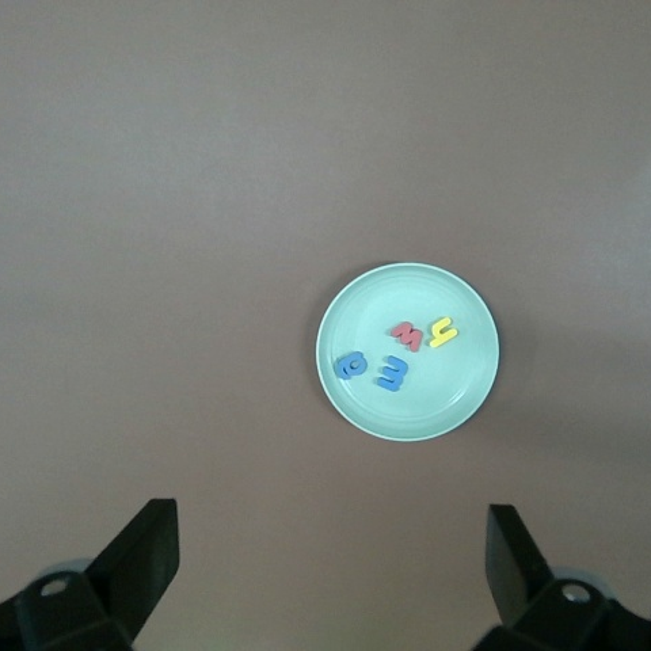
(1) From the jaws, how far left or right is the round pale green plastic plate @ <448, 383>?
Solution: right by 10.2 centimeters
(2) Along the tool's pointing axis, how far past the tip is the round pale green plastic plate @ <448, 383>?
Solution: about 43.2 centimeters
